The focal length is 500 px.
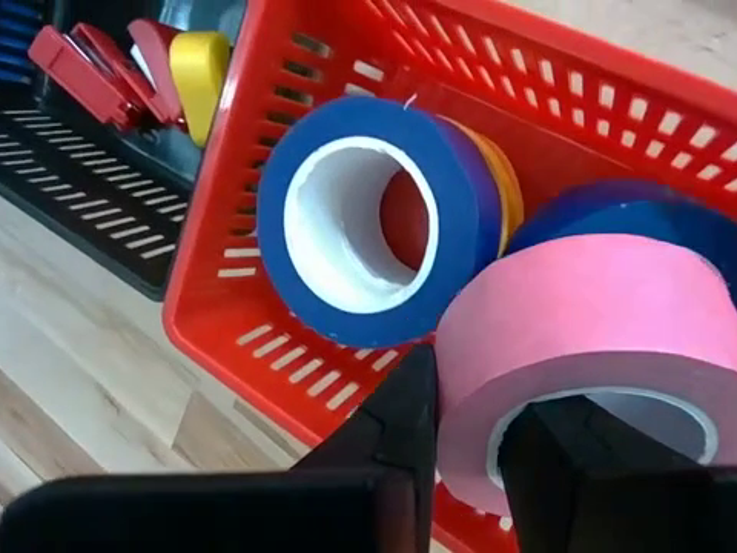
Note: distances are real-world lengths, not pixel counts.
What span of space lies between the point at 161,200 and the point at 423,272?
0.425ft

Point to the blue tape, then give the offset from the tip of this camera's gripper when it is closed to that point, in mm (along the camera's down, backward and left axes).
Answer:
(366, 215), offset (-38, -53, 22)

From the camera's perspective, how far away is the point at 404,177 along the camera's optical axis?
0.164 metres

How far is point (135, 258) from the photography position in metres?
0.167

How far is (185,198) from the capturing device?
0.208m

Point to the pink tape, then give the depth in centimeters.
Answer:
(613, 361), 6.7 centimeters

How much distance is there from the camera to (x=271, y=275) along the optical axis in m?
0.137

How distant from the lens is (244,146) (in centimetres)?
13.7

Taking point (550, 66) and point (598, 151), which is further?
point (598, 151)

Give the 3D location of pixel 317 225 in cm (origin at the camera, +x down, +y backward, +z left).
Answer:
(-1.4, -13.8, 1.4)

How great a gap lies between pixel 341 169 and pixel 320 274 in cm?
2.8

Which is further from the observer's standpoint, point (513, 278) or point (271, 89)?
point (271, 89)

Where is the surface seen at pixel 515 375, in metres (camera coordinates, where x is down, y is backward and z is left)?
(0.015, -0.073, -0.022)

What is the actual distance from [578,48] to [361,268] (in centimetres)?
8.0

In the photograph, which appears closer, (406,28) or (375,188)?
(406,28)

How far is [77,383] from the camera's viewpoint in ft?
0.911

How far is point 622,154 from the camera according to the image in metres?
0.131

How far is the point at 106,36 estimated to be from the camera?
208mm

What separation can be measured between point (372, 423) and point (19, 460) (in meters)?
0.333
